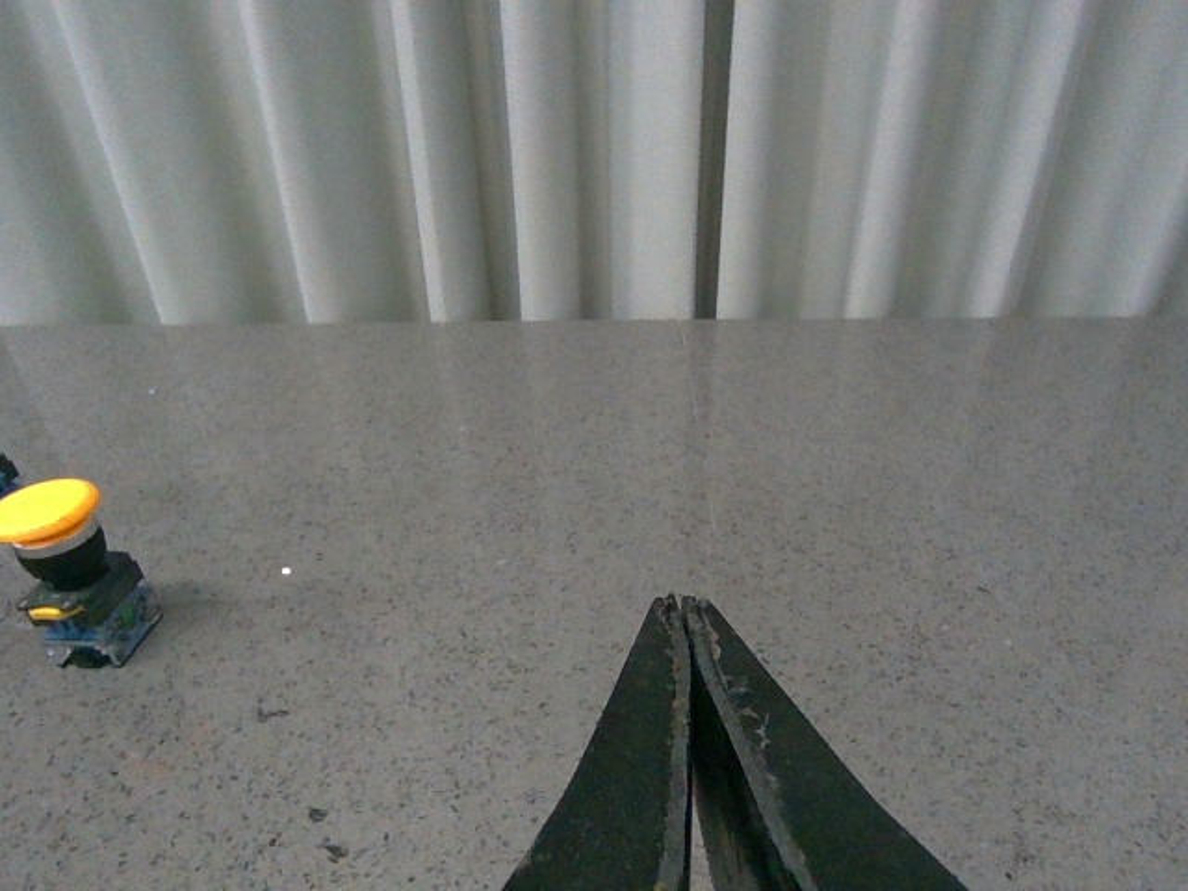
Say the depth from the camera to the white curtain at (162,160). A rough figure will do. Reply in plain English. Somewhere near 62 centimetres.
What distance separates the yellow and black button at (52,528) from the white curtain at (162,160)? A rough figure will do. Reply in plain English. Just about 47 centimetres.
